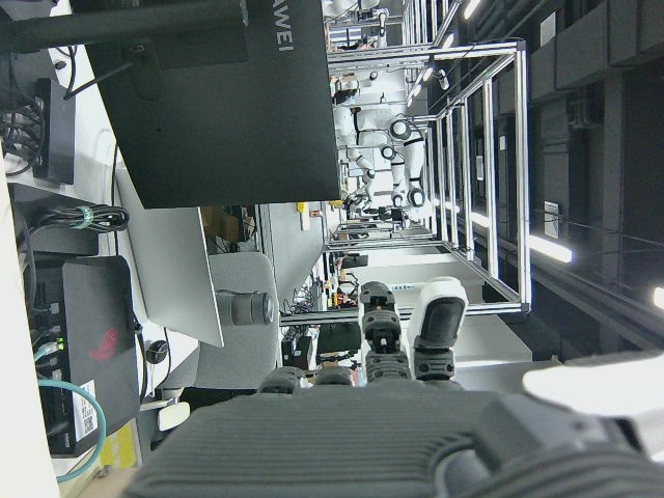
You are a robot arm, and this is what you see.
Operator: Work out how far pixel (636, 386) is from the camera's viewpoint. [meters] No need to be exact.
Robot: 0.07 m from the camera.
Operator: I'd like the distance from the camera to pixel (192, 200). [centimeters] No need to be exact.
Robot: The depth is 73 cm.
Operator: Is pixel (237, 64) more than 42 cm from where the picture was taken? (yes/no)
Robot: Yes.
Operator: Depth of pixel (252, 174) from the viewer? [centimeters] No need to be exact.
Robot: It's 70 cm away.
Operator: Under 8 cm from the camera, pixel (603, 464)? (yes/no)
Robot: Yes.
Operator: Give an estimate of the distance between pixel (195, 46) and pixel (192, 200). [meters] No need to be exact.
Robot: They're about 0.23 m apart.
